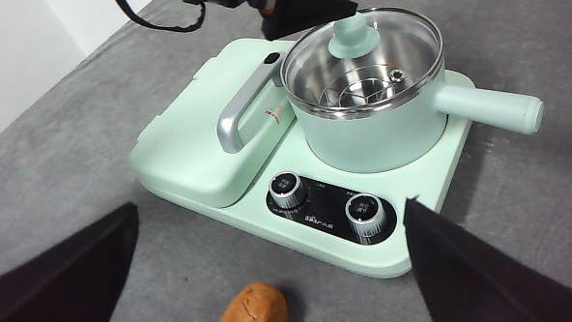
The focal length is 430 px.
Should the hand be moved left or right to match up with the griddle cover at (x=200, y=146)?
Left.
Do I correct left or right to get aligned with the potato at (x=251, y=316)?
Left, no doubt.
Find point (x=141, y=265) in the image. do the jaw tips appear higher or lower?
In the image, the jaw tips appear higher than point (x=141, y=265).
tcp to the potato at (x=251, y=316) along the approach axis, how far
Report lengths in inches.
Around 7.3in to go.
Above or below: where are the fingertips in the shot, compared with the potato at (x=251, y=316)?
The fingertips appear above the potato at (x=251, y=316) in the shot.
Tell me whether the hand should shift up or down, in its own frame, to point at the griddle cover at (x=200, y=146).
Shift down.
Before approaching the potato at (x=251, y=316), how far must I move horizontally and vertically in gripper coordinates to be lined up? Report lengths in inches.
It's 0.7in to the left and 9.1in down.
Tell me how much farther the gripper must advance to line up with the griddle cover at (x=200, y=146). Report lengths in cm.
Roughly 34.7cm.
